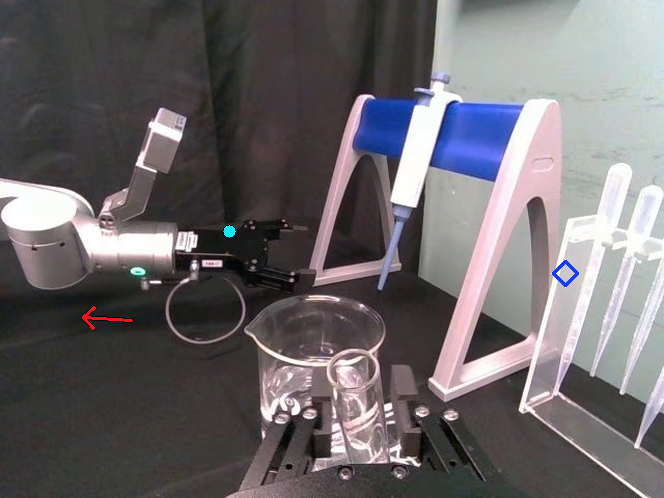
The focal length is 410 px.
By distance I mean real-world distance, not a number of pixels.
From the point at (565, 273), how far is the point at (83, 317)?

Roughly 535 mm.

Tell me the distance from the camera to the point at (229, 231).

461 mm or so.

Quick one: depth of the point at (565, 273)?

Looks like 327 mm.

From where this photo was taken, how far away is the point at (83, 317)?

508 mm, roughly.

